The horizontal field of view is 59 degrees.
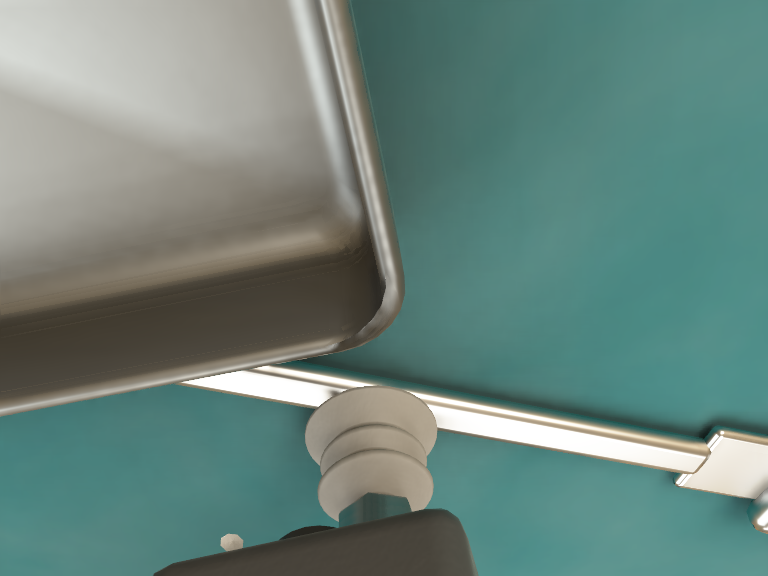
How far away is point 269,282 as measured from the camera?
0.332 feet

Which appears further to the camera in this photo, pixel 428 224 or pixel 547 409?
pixel 547 409

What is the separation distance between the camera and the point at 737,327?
0.126m

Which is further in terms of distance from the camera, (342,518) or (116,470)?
(116,470)

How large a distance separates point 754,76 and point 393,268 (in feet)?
0.202

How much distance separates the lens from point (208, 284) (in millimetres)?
103

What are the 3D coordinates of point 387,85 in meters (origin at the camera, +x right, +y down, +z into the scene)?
(0.000, -0.028, 0.095)

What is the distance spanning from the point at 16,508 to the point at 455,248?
0.349 ft

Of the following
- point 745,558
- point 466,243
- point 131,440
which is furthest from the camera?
point 745,558

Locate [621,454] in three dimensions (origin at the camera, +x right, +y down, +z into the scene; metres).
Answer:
(0.048, 0.033, 0.137)

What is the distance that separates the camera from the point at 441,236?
11.0 centimetres

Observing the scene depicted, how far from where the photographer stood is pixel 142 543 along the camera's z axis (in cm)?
15.1

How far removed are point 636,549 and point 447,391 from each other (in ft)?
0.250

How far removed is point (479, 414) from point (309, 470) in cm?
3.8

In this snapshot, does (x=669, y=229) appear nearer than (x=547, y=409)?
Yes

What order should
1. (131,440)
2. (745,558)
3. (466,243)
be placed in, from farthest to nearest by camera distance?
(745,558), (131,440), (466,243)

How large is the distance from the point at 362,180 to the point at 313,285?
1.06 inches

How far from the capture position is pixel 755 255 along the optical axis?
0.117 m

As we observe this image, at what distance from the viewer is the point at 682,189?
10.8 cm

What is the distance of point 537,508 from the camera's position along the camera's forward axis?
15.3 cm

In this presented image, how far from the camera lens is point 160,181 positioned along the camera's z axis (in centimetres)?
9.8

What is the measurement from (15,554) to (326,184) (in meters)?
0.115

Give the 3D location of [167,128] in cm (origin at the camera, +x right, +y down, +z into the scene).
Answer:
(-3.0, -2.2, 9.4)
